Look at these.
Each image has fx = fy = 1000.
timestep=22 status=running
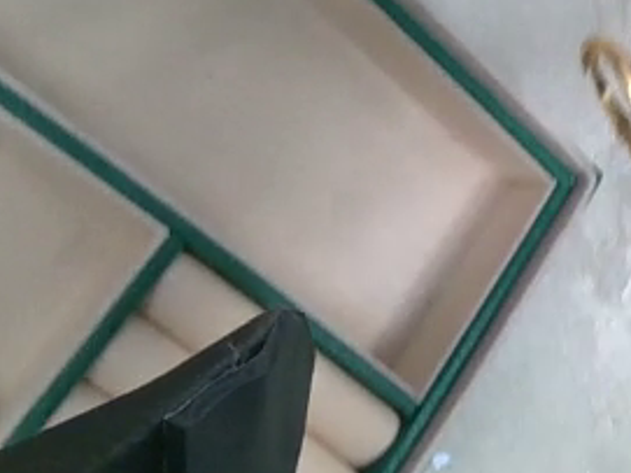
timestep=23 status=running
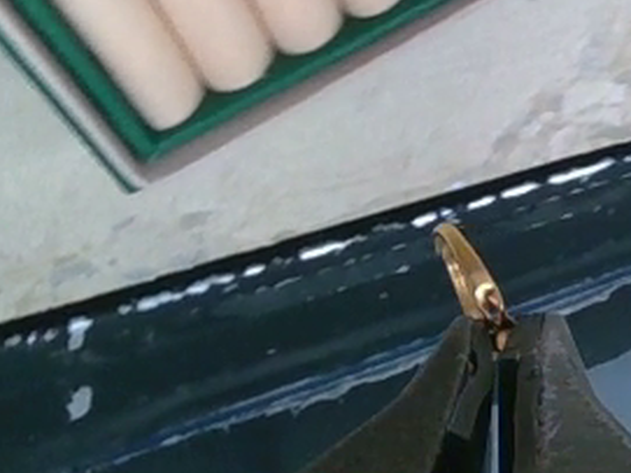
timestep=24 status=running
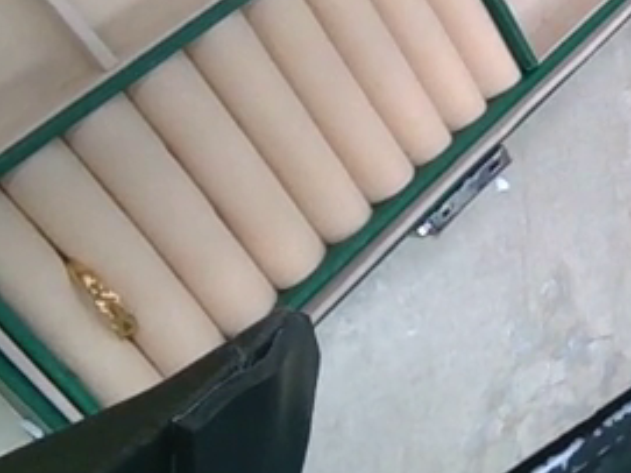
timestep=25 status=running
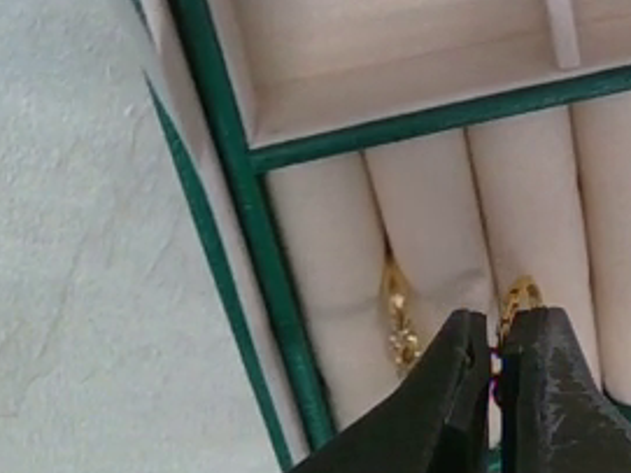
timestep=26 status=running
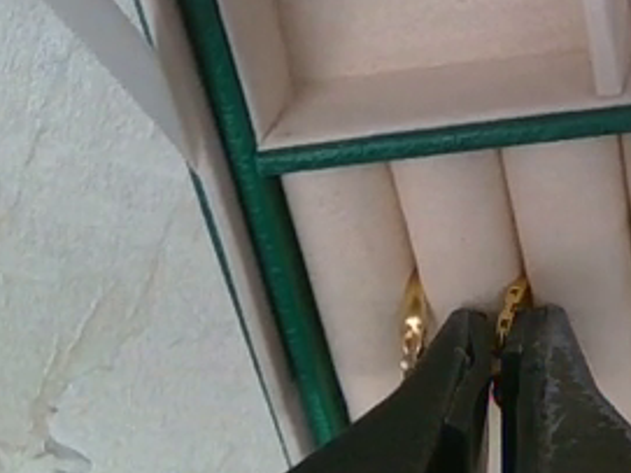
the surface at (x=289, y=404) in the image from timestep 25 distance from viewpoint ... 6 inches
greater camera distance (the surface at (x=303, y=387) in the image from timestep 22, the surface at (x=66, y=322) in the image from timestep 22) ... the surface at (x=66, y=322) in the image from timestep 22
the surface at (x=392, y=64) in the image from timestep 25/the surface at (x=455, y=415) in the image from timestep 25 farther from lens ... the surface at (x=392, y=64) in the image from timestep 25
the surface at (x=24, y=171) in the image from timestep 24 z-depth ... 9 inches
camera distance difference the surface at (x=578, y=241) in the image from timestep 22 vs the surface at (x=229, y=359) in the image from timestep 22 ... 7 inches
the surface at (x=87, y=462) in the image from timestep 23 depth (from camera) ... 14 inches
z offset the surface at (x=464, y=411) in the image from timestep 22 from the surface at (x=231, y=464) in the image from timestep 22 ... 7 inches
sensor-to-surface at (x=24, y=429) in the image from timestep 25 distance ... 9 inches
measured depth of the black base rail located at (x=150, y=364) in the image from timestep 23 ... 13 inches
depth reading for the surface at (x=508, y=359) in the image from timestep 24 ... 14 inches
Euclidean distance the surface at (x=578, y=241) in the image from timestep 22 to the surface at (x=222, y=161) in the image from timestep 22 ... 5 inches
